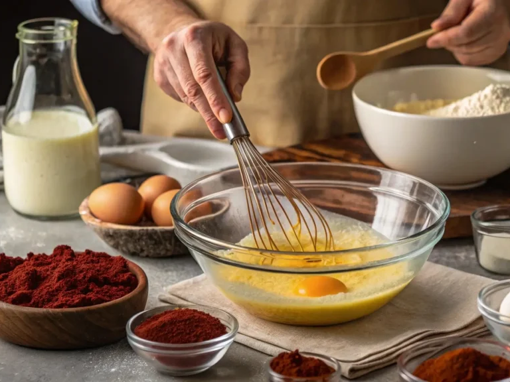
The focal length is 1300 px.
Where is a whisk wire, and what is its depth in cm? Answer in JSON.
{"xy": [271, 193], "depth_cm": 126.4}
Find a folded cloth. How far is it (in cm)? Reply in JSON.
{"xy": [362, 335], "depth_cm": 116.0}
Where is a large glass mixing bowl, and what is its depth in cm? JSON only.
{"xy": [313, 271], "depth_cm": 112.4}
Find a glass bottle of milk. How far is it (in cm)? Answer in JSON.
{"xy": [48, 126], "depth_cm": 143.4}
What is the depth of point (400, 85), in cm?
160.7
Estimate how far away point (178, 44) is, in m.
1.33
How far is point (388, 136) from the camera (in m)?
1.45
